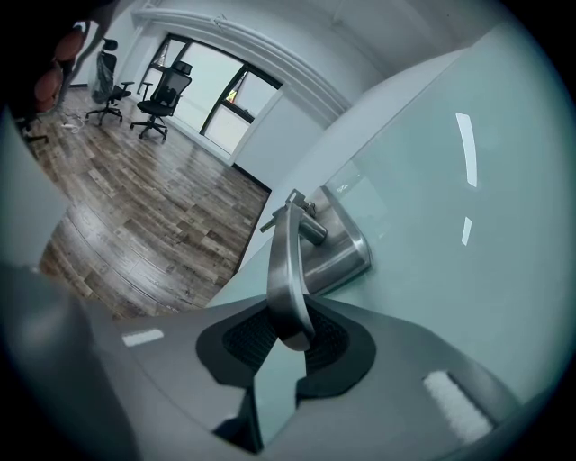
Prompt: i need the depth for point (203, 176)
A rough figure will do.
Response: 1.6 m

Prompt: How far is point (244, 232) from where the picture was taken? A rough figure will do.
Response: 1.5 m

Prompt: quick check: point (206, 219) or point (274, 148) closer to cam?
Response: point (206, 219)

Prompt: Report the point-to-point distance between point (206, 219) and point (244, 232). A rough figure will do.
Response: 0.4 m

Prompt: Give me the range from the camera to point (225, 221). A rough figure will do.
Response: 1.4 m

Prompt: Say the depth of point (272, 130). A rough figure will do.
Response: 1.9 m

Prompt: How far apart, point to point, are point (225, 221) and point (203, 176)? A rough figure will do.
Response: 0.8 m

